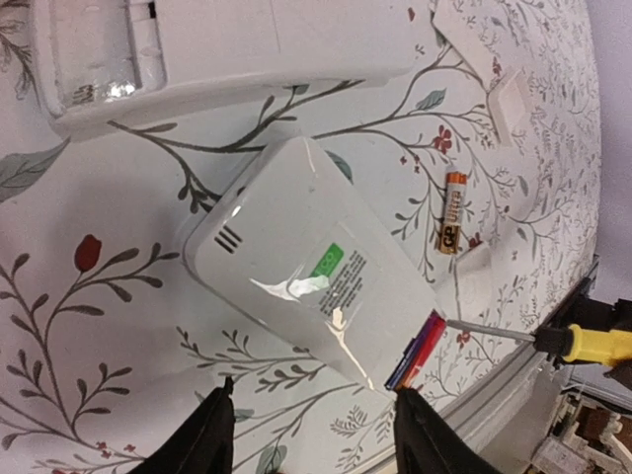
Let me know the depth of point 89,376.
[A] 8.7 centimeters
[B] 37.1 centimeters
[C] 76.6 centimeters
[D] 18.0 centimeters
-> A
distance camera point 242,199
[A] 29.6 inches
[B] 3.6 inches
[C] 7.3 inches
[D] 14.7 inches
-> B
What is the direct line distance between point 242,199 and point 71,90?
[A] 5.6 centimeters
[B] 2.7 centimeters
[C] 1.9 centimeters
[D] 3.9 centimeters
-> A
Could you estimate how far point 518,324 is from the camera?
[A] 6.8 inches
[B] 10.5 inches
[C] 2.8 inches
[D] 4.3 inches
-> B
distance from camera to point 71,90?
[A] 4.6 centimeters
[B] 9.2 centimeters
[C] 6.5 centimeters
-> C
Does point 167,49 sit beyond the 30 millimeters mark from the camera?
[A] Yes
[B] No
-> A
